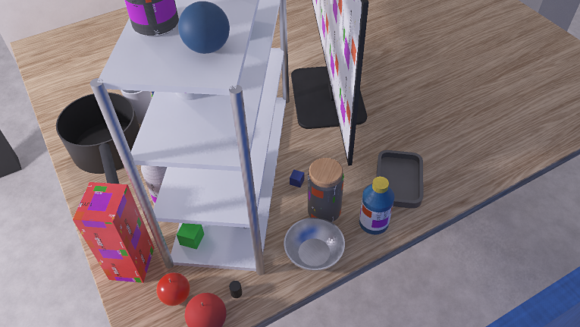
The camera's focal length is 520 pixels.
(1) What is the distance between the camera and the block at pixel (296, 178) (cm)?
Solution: 112.9 cm
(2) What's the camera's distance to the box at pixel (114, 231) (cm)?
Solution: 86.9 cm
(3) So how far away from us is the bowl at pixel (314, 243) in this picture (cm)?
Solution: 104.7 cm
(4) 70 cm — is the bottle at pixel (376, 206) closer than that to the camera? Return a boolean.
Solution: false
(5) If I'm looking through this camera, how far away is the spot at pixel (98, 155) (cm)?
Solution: 113.8 cm
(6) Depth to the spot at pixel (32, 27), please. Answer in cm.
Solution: 151.5 cm
